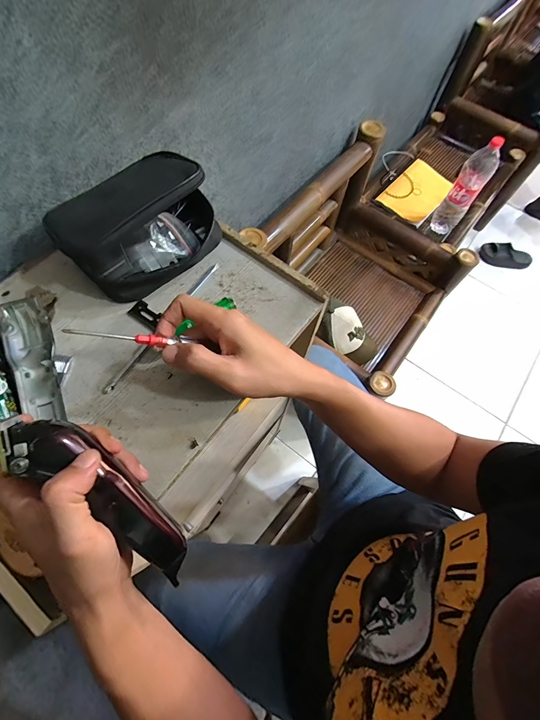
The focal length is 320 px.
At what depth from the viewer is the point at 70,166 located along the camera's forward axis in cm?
38.8

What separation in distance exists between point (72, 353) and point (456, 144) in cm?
172.9

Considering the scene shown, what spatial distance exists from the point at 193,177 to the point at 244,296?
0.131 meters

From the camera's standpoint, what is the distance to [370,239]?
118.0cm

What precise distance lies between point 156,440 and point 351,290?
95.7 cm

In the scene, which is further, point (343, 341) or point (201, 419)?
point (343, 341)

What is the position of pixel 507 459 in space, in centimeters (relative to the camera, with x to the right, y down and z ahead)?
(24.5, 10.3, 32.9)

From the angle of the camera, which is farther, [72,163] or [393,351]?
[393,351]

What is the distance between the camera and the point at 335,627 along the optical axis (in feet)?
1.195

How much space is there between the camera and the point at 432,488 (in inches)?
15.31

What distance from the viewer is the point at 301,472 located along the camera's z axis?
46.75 inches

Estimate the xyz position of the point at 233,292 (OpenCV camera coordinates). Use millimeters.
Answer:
(-43, -80, 378)

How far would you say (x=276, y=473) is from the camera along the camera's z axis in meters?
1.175

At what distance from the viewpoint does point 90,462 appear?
0.712 ft

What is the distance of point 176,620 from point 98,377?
1.542 feet

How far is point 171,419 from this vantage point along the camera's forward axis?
1.049 ft

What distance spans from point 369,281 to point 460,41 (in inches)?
40.79

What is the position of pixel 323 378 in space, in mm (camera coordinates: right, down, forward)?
(51, 18, 307)

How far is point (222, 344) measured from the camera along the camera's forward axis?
274 mm

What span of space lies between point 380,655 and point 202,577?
37.2 centimetres

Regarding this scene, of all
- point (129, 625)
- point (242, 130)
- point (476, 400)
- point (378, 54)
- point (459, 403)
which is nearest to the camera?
point (129, 625)

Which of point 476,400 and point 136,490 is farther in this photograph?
point 476,400

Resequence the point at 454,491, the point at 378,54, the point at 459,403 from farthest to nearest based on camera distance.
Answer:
the point at 459,403 → the point at 378,54 → the point at 454,491
